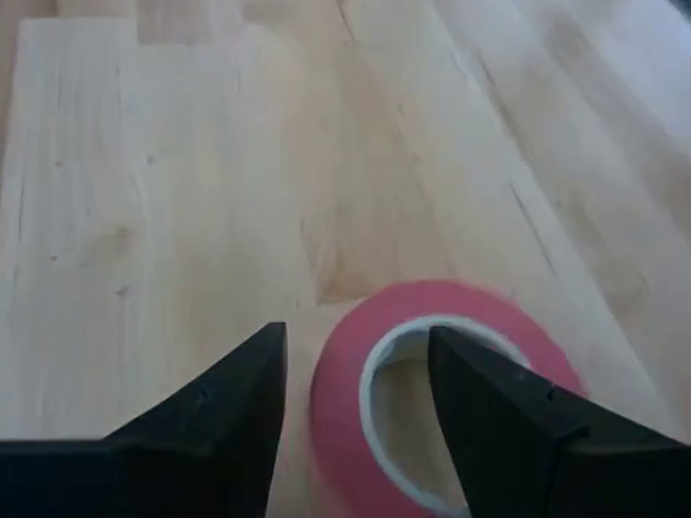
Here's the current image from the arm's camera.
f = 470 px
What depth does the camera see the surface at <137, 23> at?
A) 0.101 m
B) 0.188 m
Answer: B)
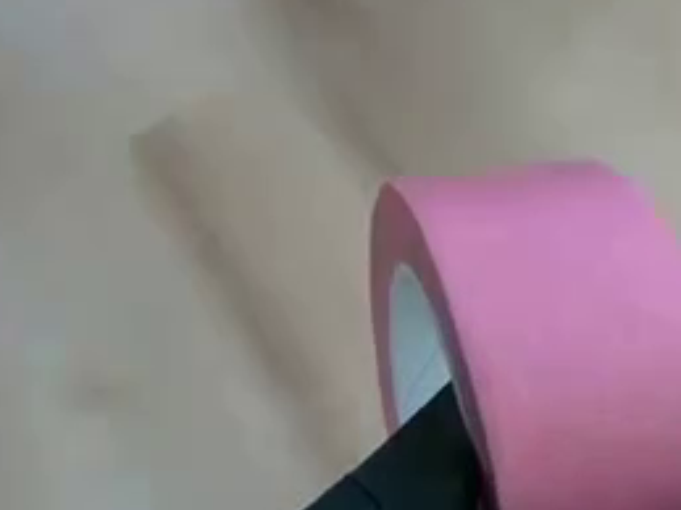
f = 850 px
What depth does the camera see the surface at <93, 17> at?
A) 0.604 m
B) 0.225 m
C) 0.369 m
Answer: B)
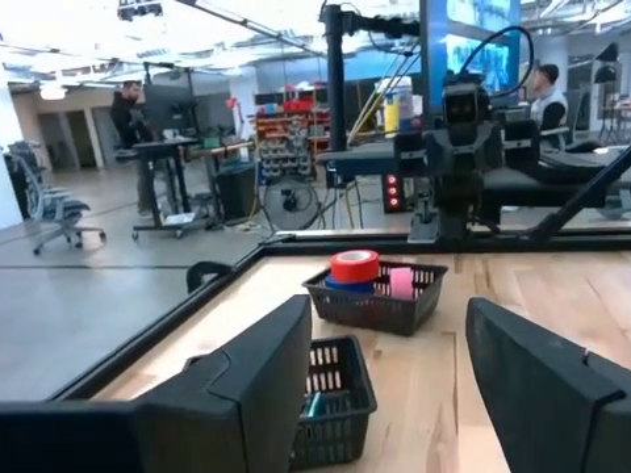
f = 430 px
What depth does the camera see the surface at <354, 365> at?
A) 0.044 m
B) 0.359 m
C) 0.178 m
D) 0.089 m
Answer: B)
